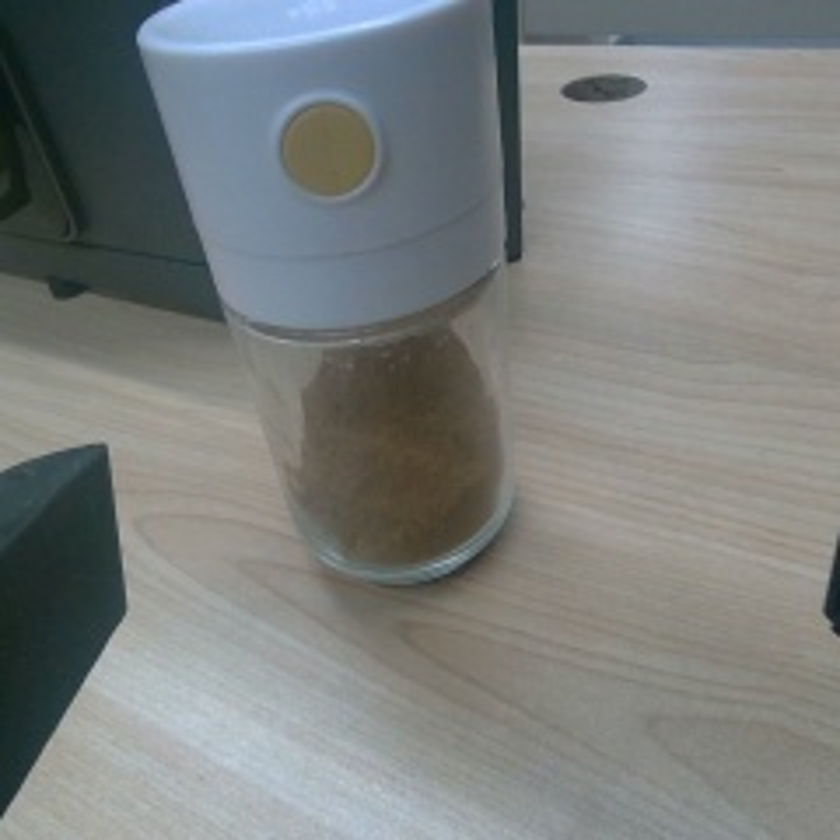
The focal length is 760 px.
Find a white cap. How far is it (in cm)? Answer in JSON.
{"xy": [327, 96], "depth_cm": 10.4}
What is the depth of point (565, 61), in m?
0.48
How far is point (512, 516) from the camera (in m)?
0.20
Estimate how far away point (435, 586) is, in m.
0.18
